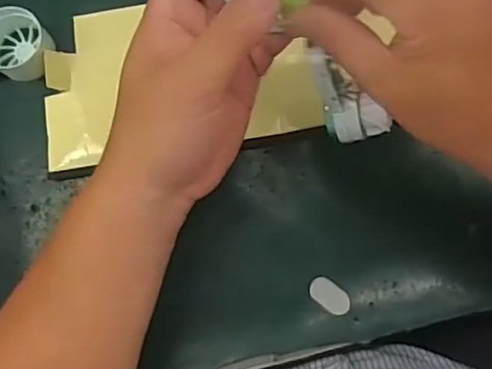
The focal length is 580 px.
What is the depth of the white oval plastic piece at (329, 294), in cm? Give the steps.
Endpoints: (311, 281), (348, 312)
True span ≈ 2.9 cm
Span in the image = √((348 − 311)² + (312 − 281)²) = 48 px
Depth = focal length × true span / span in the image = 580 × 2.9 / 48 = 35.0 cm
